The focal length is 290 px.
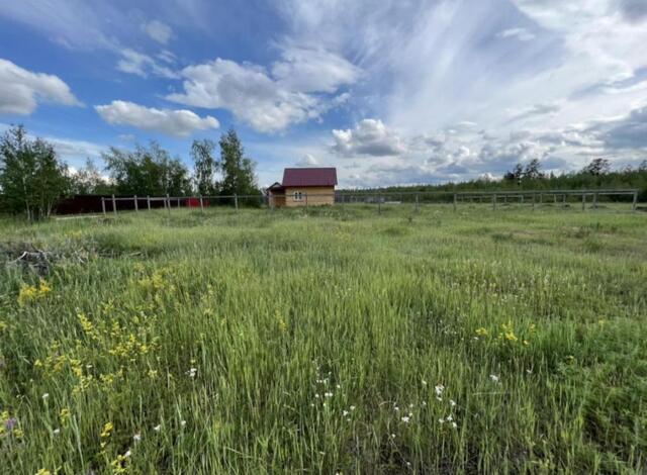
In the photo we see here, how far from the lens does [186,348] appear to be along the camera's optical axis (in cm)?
243

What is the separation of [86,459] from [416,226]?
39.3 feet

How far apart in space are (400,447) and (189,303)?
2463 mm

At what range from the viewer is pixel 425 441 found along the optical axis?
1.57 m

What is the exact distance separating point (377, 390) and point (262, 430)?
806mm

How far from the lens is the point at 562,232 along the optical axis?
963cm

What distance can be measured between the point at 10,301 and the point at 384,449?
432cm

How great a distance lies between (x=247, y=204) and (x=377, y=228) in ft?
87.4

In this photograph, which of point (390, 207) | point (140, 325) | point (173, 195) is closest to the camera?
point (140, 325)

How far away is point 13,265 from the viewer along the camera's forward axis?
4234 mm

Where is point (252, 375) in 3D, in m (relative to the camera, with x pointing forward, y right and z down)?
(2.02, -0.51, 0.98)

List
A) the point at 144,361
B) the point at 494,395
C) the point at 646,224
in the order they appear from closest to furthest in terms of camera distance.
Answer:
the point at 494,395
the point at 144,361
the point at 646,224

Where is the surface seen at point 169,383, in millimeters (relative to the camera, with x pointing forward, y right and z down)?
(1900, -1027, 973)

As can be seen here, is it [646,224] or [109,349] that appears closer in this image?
[109,349]

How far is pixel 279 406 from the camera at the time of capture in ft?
5.80

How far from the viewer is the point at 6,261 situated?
4465mm

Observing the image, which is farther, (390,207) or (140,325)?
(390,207)

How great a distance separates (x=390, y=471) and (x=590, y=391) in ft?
4.75

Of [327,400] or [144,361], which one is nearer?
[327,400]

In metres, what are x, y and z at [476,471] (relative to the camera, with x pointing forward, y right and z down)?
(1.46, 0.78, 1.20)

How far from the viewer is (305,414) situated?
1.75 metres

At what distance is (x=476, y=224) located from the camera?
1227cm

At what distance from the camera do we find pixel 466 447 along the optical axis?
153 cm
